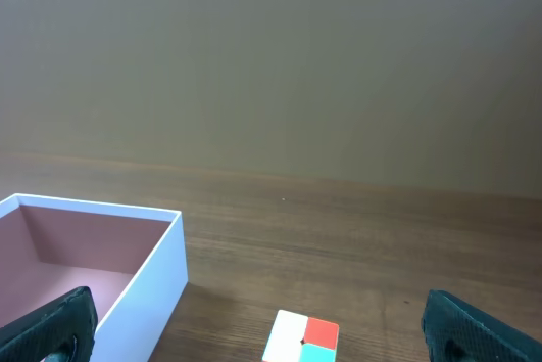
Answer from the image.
In this picture, the cube at (301, 341) is left of the gripper or right? Right.
In this camera frame, is the cube at (301, 341) above or below where the gripper is pointing, i.e. should it move up or down? Down.
Along the gripper's axis, how far is the cube at (301, 341) ahead of the jaws? [centimetres] 10.6cm.
